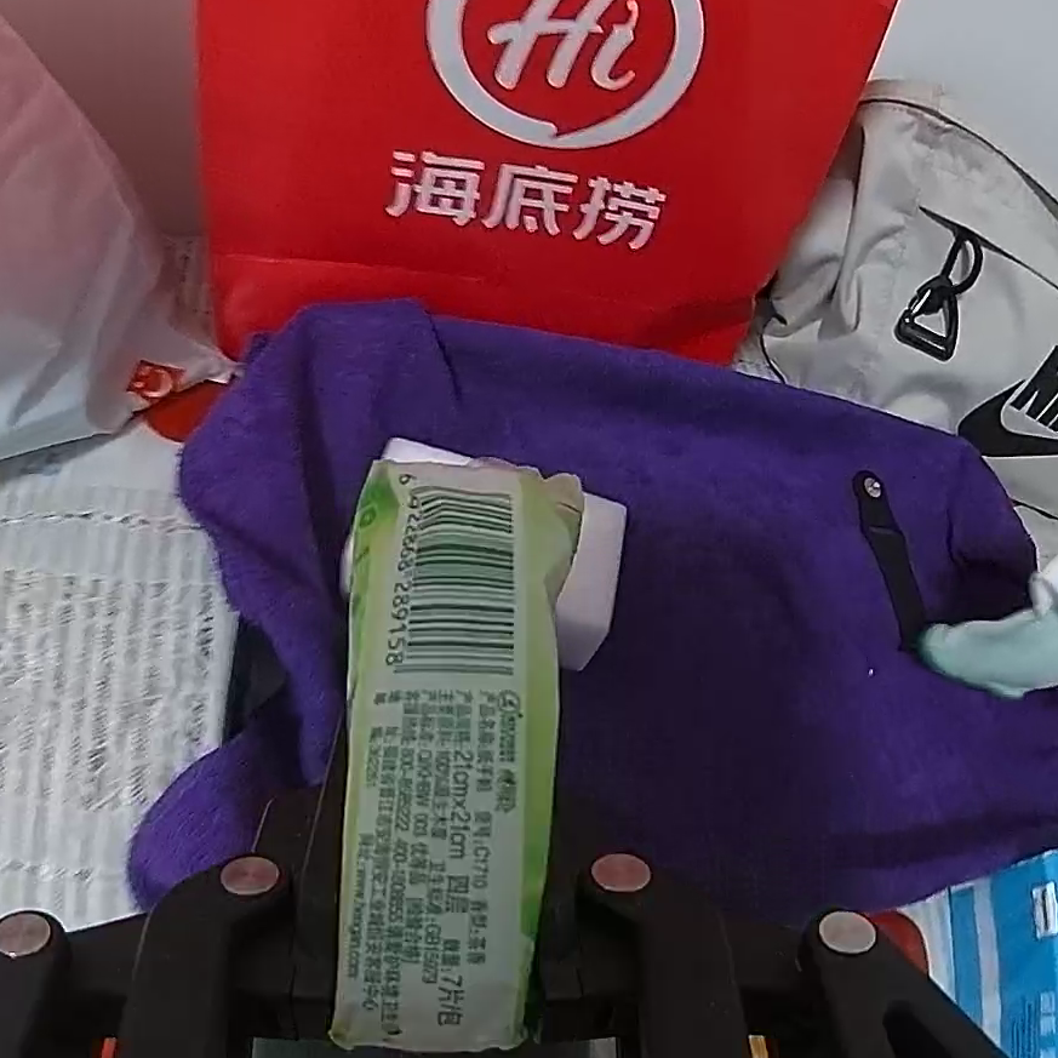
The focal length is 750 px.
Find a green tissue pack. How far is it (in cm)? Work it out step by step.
Location: (449, 732)
Endpoints: (346, 746), (555, 768)
Size in the image = sqrt((555 - 346)**2 + (768 - 746)**2) = 210 px
Physical size ~ 2.3 cm
Depth = focal length * physical size / size in the image = 750 * 2.3 / 210 = 8.2 cm
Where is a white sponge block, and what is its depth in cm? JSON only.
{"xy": [594, 587], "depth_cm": 22.0}
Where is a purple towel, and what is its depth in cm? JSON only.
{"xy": [685, 550], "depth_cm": 27.5}
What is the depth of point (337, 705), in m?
0.195
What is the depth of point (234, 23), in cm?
18.0
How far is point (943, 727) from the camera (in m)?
0.249
